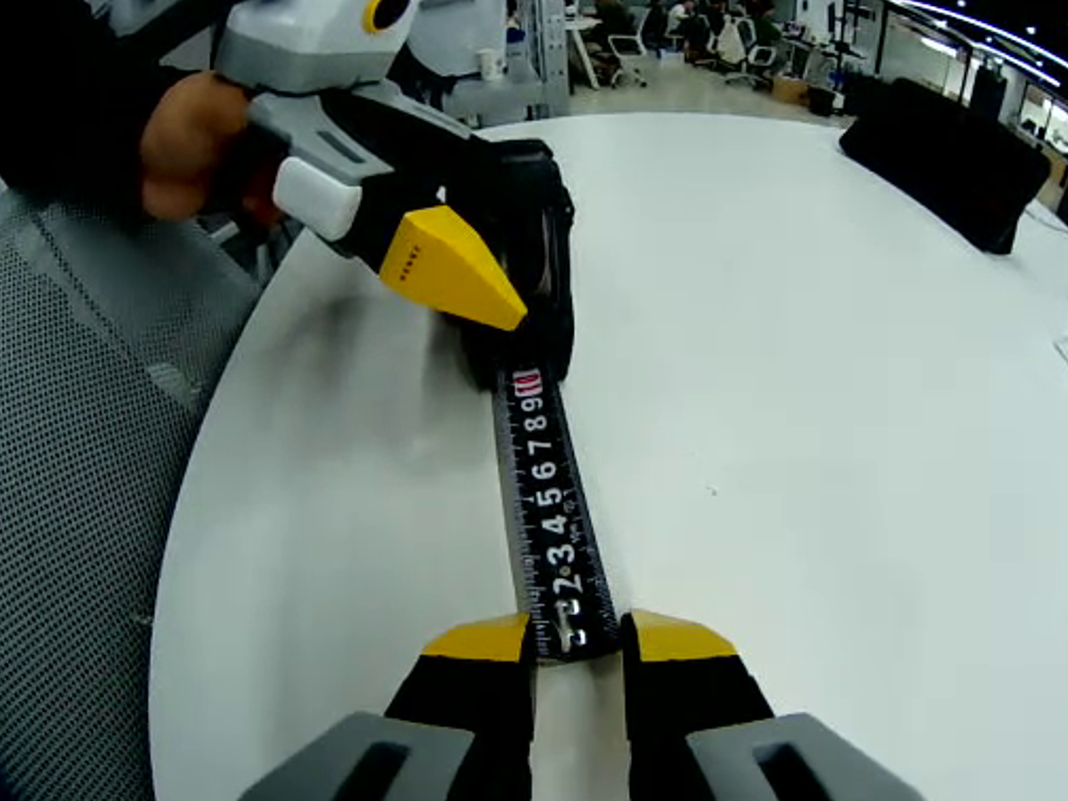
In the real world, how wide is the tape measure at pixel column 560, row 573?
About 2.4 cm across.
Depth estimate for the tape measure at pixel column 560, row 573, please.
It's about 12.2 cm away.
